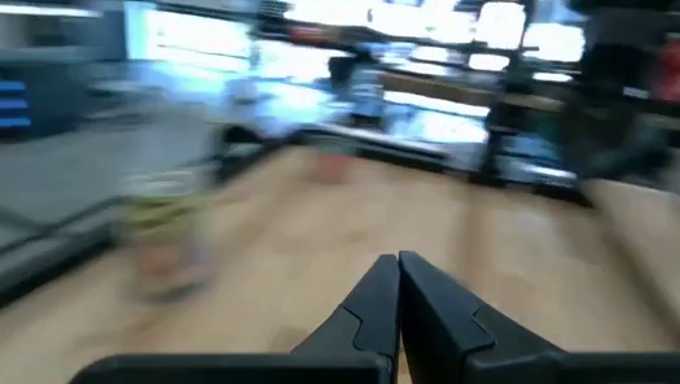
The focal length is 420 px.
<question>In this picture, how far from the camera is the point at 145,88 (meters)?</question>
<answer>About 4.146m from the camera.</answer>
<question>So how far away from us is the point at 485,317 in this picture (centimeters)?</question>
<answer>Looks like 6.9cm.</answer>
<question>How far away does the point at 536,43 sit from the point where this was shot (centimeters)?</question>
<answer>The point at 536,43 sits about 64.6cm away.</answer>
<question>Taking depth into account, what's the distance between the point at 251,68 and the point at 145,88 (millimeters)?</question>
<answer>They're about 1061mm apart.</answer>
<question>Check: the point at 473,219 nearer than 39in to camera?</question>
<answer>yes</answer>
